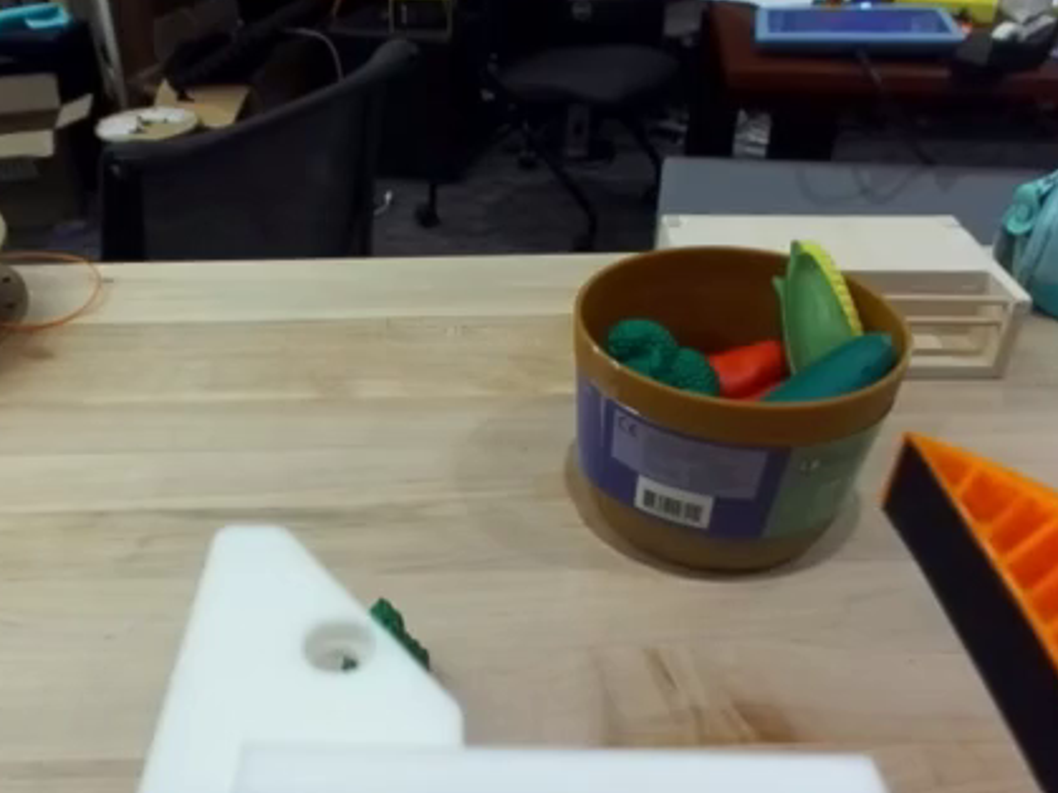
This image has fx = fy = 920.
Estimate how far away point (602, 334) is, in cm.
42.8
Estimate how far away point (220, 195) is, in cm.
97.0
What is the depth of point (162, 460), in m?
0.473
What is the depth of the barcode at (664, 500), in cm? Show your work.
True span: about 3.2 cm
Edge pixels: (634, 491), (711, 515)
Apparent span = sqrt((711 - 634)^2 + (515 - 491)^2) = 81 px
Depth = focal length * true span / apparent span = 920 * 3.2 / 81 = 36.3 cm
